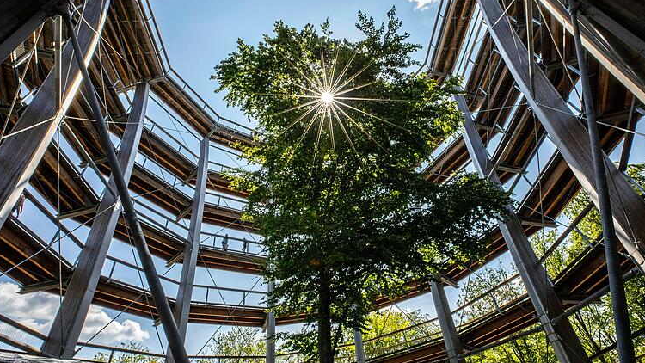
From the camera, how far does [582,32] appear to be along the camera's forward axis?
470 cm

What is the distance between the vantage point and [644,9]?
2.53 m

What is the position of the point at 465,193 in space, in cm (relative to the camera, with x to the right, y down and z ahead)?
(287, 23, 680)

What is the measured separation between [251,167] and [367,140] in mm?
3670

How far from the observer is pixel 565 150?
6.27 meters

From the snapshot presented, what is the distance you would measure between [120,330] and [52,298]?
2.15 m

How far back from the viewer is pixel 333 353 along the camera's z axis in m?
6.15

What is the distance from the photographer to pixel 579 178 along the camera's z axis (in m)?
6.09

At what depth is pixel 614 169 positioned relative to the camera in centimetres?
568

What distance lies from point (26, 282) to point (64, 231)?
258 cm

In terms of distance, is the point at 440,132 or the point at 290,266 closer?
the point at 290,266

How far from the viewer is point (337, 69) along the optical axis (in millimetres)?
7478

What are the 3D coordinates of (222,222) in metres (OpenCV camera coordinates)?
(-5.11, 2.08, 17.21)

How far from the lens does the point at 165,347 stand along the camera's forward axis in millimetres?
11925

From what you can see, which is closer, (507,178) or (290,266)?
(290,266)

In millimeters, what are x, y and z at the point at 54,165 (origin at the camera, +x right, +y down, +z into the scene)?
(-7221, -431, 9071)

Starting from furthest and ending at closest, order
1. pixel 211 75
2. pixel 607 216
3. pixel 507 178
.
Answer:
pixel 507 178 → pixel 211 75 → pixel 607 216

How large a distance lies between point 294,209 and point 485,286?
14.1 metres

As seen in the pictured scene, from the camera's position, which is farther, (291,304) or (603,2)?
(291,304)

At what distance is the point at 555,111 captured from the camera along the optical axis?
656 centimetres

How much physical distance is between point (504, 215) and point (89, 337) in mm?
10996

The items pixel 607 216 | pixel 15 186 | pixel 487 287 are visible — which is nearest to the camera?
pixel 607 216

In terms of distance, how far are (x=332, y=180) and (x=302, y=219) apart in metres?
1.39
